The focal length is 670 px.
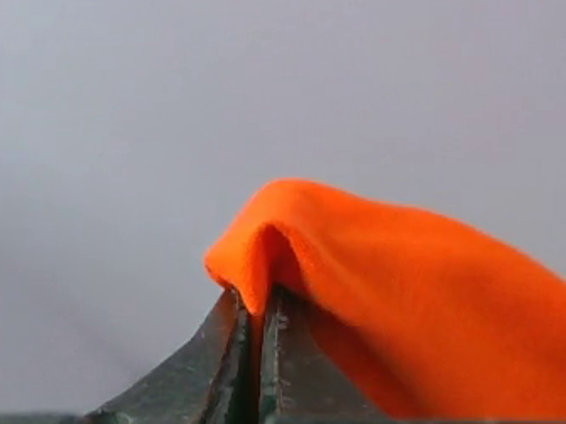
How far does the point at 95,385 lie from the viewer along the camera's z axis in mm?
1073

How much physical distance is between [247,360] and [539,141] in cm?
52.2

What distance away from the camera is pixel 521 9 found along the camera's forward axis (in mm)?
480

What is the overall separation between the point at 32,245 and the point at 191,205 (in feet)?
0.917

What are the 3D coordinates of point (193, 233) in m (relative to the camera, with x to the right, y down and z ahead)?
(-0.105, 0.026, 0.783)

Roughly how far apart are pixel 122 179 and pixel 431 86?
0.360 meters

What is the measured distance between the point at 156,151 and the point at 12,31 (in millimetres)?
175

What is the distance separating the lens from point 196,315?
3.032 feet

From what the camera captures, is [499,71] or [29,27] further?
[29,27]

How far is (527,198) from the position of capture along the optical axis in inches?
24.44

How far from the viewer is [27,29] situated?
0.598 meters

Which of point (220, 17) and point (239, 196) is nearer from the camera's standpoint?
point (220, 17)

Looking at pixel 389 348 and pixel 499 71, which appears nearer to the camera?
pixel 389 348

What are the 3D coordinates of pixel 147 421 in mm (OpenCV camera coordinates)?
(-15, 23, 73)

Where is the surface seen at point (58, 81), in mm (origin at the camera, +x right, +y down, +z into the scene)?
(-217, -126, 642)

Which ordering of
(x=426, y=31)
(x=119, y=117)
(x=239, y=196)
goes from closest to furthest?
(x=426, y=31) < (x=119, y=117) < (x=239, y=196)

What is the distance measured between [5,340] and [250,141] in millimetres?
551

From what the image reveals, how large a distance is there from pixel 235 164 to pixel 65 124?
0.600 feet

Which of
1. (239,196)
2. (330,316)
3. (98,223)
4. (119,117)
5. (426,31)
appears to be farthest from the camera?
(98,223)

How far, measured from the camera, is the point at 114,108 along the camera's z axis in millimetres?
652

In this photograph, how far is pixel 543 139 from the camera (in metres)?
0.566

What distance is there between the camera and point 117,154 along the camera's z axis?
704 millimetres

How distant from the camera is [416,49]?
526mm
